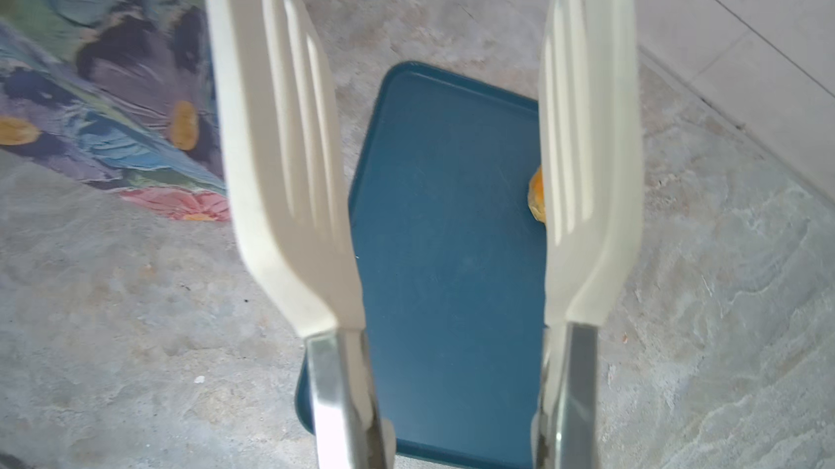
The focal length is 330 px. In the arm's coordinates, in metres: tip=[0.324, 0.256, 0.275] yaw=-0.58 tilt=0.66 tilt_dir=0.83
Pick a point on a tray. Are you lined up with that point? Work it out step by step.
Tray: pixel (451, 258)
Spot straight below the gripper: (422, 369)
Gap right in the picture ≈ 0.029 m
Gap up in the picture ≈ 0.107 m
Picture right, in the arm's axes = (cos(yaw), sin(yaw)) = (cos(-0.58), sin(-0.58)) = (0.836, -0.548)
Picture up, in the arm's axes = (-sin(yaw), cos(yaw)) = (0.548, 0.836)
Move = gap right * picture right + gap up * picture up = 0.029 * (0.836, -0.548) + 0.107 * (0.548, 0.836) = (0.083, 0.074) m
Goal = tip + move = (0.324, 0.256) + (0.083, 0.074) = (0.407, 0.330) m
Distance to move = sqrt(0.083^2 + 0.074^2) = 0.111 m
Lined up (within 0.02 m)? 0.111 >= 0.02, so no
